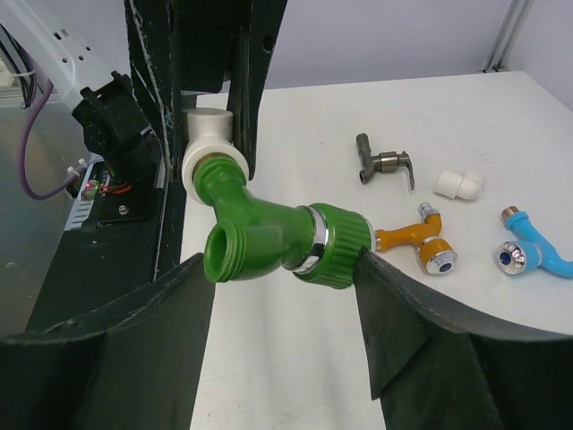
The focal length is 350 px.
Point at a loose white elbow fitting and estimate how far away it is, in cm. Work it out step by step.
Position in the image: (459, 184)
Edge pixels: (437, 181), (482, 188)
Size in the image = sqrt((482 - 437)**2 + (188 - 181)**2) = 46 px
Real size ~ 6.0 cm
Depth = focal length * real size / size in the image = 350 * 6.0 / 46 = 45.7 cm
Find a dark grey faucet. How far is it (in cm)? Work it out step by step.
Position in the image: (380, 163)
Edge pixels: (359, 158), (411, 165)
Size in the image = sqrt((411 - 359)**2 + (165 - 158)**2) = 52 px
Real size ~ 7.8 cm
Depth = focal length * real size / size in the image = 350 * 7.8 / 52 = 52.5 cm
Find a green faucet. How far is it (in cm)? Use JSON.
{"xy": [268, 236], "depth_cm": 12.0}
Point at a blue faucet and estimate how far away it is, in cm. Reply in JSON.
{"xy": [532, 255], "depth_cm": 39.1}
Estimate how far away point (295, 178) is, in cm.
53.4
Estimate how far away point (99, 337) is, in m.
0.064
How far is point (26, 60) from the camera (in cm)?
65.0
